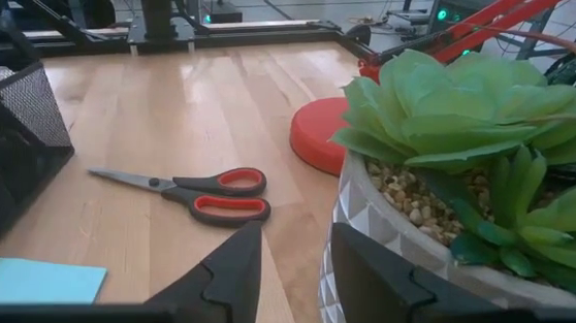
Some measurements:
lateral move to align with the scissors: left 7.5 cm
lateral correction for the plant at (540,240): right 7.3 cm
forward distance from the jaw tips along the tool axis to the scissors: 19.1 cm
